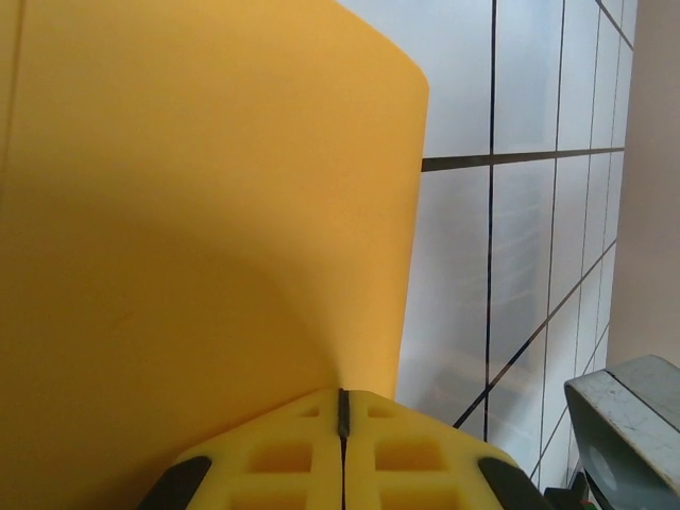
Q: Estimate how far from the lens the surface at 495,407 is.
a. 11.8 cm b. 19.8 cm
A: b. 19.8 cm
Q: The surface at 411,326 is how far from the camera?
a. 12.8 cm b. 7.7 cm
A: a. 12.8 cm
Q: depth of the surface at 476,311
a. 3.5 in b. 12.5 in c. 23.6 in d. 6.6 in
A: d. 6.6 in
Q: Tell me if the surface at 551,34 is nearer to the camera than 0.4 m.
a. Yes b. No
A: a. Yes
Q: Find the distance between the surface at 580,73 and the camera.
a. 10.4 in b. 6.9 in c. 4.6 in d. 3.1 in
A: a. 10.4 in
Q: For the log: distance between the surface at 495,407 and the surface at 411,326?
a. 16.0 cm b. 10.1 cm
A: b. 10.1 cm
